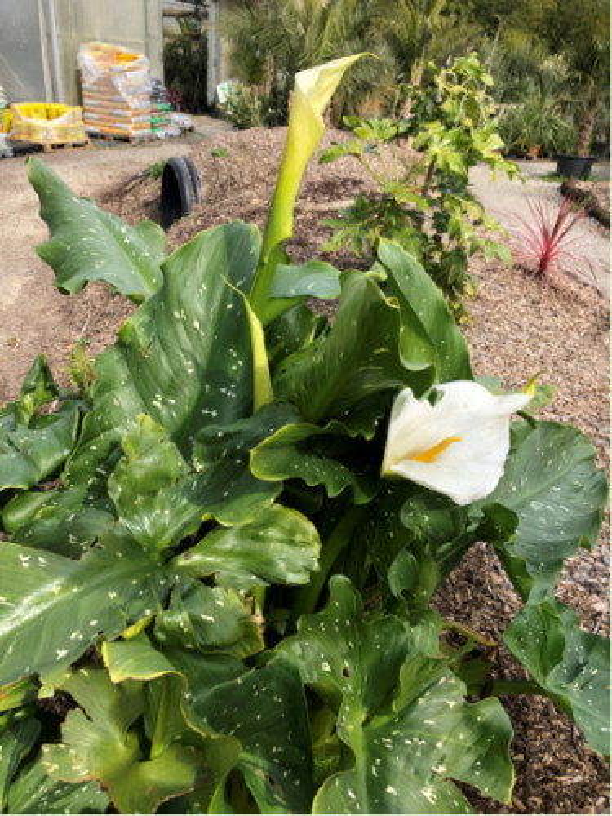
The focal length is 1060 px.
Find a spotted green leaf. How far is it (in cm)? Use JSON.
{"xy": [178, 353], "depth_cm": 136.1}
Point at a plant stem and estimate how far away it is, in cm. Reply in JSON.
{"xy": [325, 563], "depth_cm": 137.4}
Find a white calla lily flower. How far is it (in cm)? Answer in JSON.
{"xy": [452, 439], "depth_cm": 117.8}
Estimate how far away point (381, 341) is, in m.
1.198
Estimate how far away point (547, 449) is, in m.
1.453
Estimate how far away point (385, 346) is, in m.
1.201
